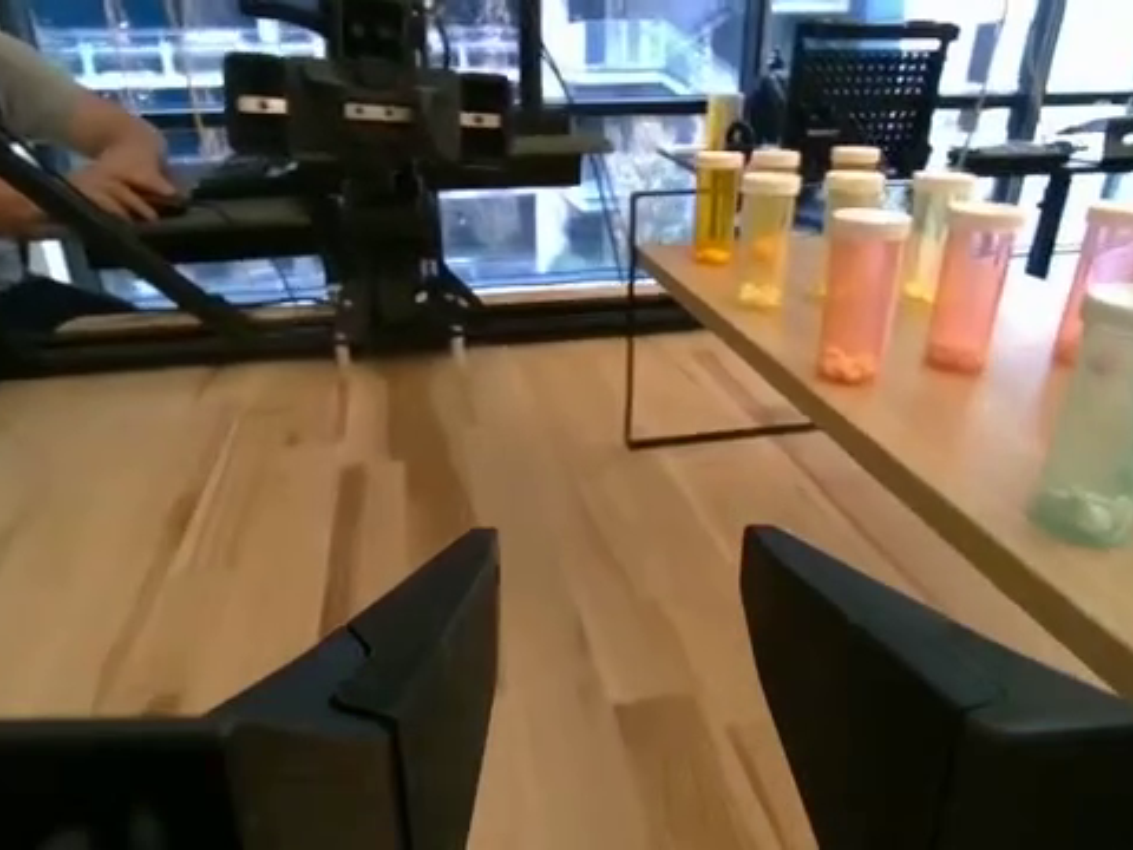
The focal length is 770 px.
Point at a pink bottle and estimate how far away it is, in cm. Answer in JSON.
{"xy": [983, 223], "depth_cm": 27.3}
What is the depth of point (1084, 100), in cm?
388.5
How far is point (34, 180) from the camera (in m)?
0.613
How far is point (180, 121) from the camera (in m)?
3.248
